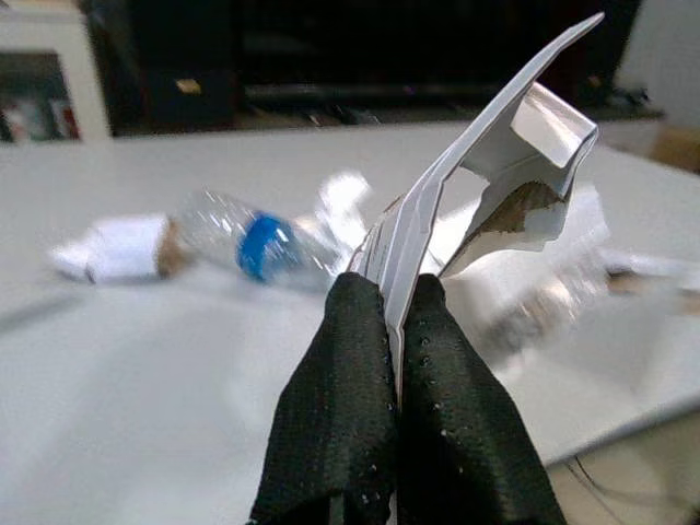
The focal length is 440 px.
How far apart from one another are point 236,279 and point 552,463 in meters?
0.25

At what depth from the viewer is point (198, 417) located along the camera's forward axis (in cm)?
23.3

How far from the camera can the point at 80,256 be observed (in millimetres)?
334

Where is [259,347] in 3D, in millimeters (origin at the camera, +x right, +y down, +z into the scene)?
(-56, 56, 281)

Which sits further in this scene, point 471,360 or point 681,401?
point 681,401

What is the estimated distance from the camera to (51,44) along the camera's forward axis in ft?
3.07

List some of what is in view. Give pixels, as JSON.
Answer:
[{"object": "flattened white carton", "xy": [493, 143]}]

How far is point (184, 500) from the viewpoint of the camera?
0.634 feet

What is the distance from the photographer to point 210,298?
328 millimetres

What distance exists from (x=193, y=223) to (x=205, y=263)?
3.8 centimetres

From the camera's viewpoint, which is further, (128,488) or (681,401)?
(681,401)

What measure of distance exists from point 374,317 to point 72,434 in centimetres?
21.8

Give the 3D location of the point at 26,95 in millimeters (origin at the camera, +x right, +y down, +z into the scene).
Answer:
(-739, -376, 1027)

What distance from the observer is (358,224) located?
33.5 cm

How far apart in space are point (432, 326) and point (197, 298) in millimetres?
284

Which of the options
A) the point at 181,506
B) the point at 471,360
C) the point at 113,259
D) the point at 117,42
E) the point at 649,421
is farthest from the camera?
the point at 117,42

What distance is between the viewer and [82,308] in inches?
12.19

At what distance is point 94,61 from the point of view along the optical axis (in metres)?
0.98
